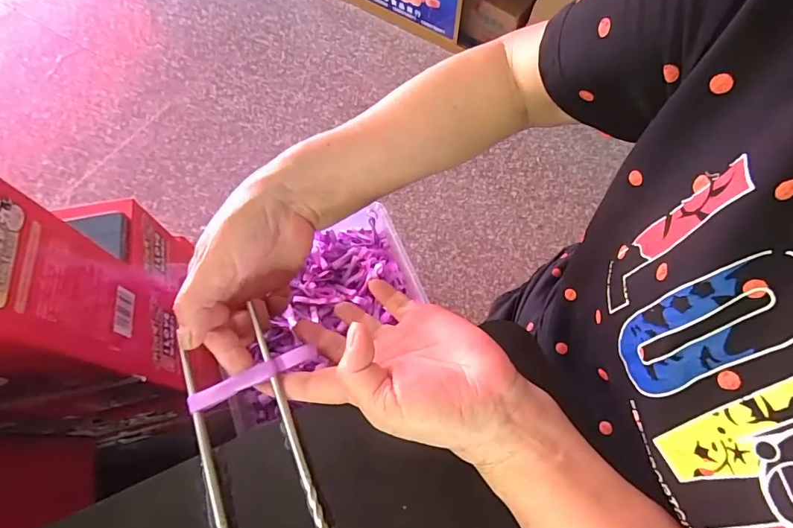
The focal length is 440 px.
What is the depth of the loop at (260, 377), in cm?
27.7
